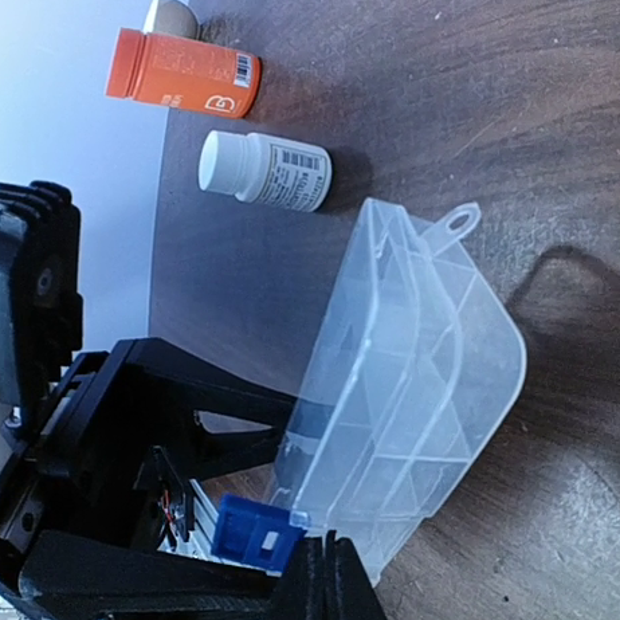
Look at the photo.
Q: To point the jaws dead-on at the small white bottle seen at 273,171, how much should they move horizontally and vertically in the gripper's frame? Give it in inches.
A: Go 0.9 inches left and 2.6 inches up.
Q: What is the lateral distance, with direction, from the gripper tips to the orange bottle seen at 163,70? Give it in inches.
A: Just about 4.2 inches left.
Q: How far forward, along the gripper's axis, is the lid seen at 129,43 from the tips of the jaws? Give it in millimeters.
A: Roughly 237 millimeters ahead of the tips.
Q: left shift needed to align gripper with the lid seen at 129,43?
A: yes
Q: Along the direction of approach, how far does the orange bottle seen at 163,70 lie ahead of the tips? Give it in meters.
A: About 0.245 meters, forward only.
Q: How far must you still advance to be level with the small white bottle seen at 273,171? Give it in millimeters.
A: 145 millimeters ahead.
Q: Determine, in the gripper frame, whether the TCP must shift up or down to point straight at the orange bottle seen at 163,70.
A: It's up in the gripper's frame.
